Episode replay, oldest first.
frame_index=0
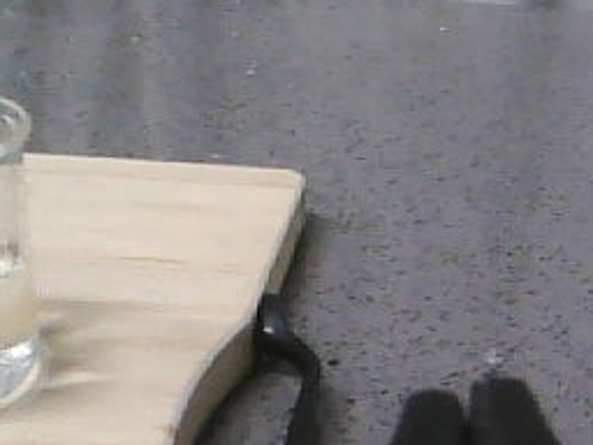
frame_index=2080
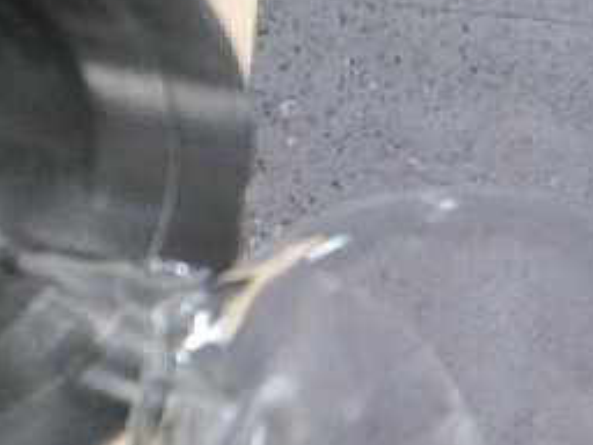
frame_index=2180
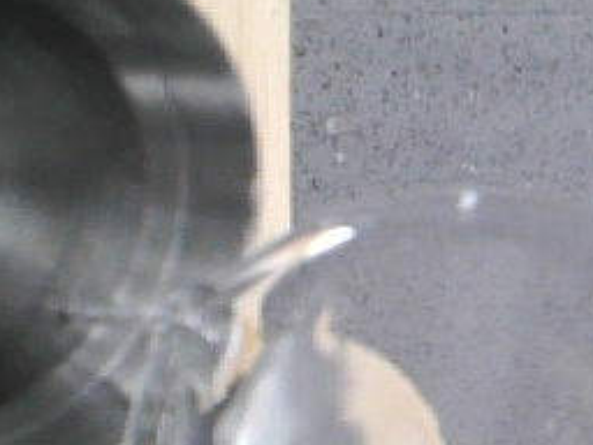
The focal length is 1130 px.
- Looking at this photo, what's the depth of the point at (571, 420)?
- 10.9 cm
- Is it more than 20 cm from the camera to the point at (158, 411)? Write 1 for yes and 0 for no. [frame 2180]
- 0
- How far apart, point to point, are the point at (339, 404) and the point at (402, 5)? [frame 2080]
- 25.6 cm
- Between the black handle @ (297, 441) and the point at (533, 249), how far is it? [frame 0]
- 14.1 cm
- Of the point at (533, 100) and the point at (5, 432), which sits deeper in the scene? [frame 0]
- the point at (533, 100)
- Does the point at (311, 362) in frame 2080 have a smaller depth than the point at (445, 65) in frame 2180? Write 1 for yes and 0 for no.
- 1
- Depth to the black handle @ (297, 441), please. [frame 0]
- 26.1 cm
